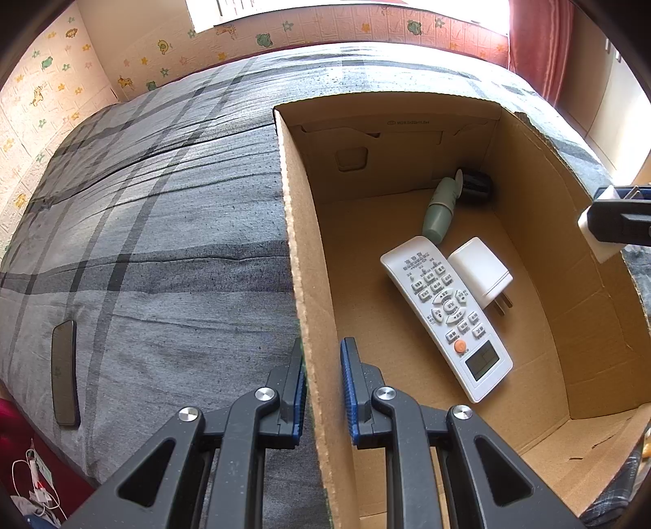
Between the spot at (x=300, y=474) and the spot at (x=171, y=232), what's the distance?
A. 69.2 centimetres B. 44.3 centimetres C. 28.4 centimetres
C
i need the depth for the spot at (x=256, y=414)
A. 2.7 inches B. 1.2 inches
A
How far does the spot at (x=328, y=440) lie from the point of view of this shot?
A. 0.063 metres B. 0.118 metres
A
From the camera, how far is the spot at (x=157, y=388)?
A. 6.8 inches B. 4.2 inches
A
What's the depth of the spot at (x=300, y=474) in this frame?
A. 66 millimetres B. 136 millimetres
B
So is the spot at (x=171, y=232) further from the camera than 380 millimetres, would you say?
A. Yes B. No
B
